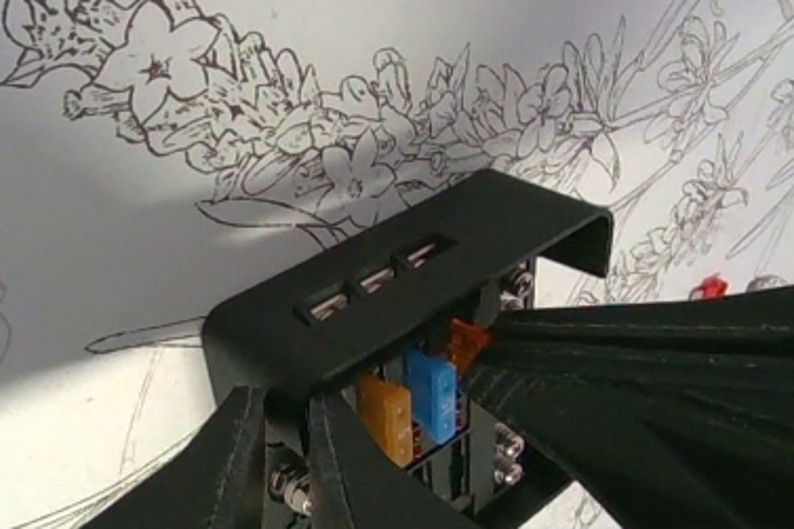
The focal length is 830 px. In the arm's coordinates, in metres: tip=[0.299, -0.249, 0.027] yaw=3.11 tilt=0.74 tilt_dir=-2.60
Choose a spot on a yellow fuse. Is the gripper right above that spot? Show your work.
Yellow fuse: pixel (384, 403)
Going straight down, the gripper lands at: (221, 376)
Error right in the picture ≈ 0.023 m
Error up in the picture ≈ -0.005 m
Picture right, in the arm's axes = (cos(yaw), sin(yaw)) = (cos(3.11), sin(3.11)) = (-1.000, 0.032)
Picture up, in the arm's axes = (-sin(yaw), cos(yaw)) = (-0.032, -1.000)
Move = error right × picture right + error up × picture up = 0.023 × (-1.000, 0.032) + (-0.005) × (-0.032, -1.000) = (-0.023, 0.006) m
Target = tip + move = (0.299, -0.249) + (-0.023, 0.006) = (0.276, -0.243) m
Length of the move = √((-0.023)² + 0.006²) = 0.024 m
Lined up (within 0.02 m)? 0.024 ≥ 0.02, so no
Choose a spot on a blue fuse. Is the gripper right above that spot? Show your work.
Blue fuse: pixel (430, 378)
Going straight down, the gripper lands at: (221, 376)
Error right in the picture ≈ 0.035 m
Error up in the picture ≈ -0.004 m
Picture right, in the arm's axes = (cos(yaw), sin(yaw)) = (cos(3.11), sin(3.11)) = (-1.000, 0.032)
Picture up, in the arm's axes = (-sin(yaw), cos(yaw)) = (-0.032, -1.000)
Move = error right × picture right + error up × picture up = 0.035 × (-1.000, 0.032) + (-0.004) × (-0.032, -1.000) = (-0.035, 0.005) m
Target = tip + move = (0.299, -0.249) + (-0.035, 0.005) = (0.264, -0.244) m
Length of the move = √((-0.035)² + 0.005²) = 0.035 m
Lined up (within 0.02 m)? 0.035 ≥ 0.02, so no
